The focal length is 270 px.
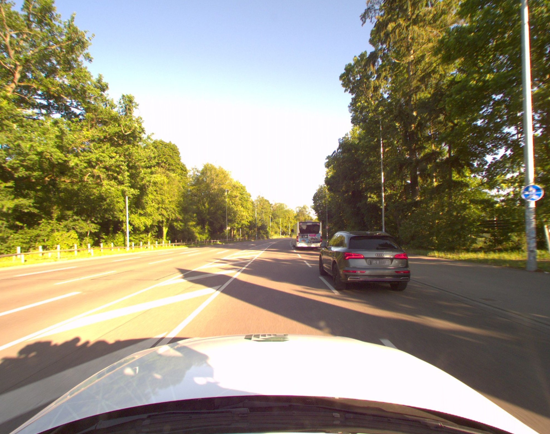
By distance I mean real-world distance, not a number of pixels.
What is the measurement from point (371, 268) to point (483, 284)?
436 centimetres

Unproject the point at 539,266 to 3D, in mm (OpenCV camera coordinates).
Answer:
(10051, 1897, 10628)

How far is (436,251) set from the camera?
65.0 ft

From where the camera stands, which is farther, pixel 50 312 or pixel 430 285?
pixel 430 285

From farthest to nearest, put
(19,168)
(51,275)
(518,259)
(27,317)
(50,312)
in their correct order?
1. (19,168)
2. (518,259)
3. (51,275)
4. (50,312)
5. (27,317)

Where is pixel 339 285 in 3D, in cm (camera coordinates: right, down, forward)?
(168, 179, 710)

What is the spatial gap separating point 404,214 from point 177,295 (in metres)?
20.4

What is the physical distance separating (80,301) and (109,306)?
3.59 feet

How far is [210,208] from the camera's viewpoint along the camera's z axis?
58.0 meters

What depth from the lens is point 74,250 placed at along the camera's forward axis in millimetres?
20000

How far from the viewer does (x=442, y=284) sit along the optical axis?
8285mm

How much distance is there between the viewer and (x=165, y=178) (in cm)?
3899

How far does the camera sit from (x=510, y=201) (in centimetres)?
1424

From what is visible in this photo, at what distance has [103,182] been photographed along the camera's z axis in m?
19.8

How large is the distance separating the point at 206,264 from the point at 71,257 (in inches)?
503

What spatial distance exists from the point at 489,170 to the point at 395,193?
10350 mm

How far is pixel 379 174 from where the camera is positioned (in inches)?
1226

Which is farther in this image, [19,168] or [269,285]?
[19,168]

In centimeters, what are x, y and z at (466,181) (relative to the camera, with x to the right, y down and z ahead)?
(1431, -260, 2103)

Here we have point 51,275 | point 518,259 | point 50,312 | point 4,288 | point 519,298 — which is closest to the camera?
point 50,312

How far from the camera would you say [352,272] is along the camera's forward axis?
20.8ft

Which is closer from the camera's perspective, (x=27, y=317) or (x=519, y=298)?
(x=27, y=317)

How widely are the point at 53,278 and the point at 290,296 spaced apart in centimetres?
921
